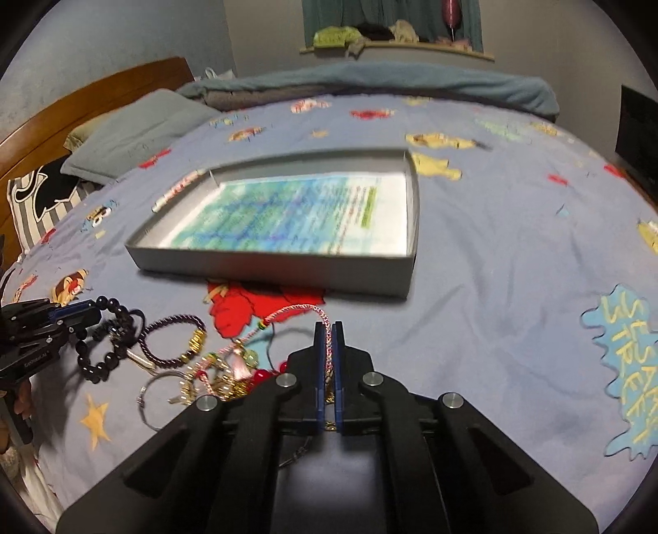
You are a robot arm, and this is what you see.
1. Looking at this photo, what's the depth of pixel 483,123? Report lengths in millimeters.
Pixel 483,123 sits about 464 millimeters away.
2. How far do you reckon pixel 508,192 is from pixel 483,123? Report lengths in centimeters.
~39.5 centimeters
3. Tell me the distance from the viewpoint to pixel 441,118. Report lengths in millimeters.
Roughly 503 millimeters.
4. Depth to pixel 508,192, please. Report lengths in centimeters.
Depth: 23.6 centimeters.
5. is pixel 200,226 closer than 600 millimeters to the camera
Yes.
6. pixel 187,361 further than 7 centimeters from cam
Yes.
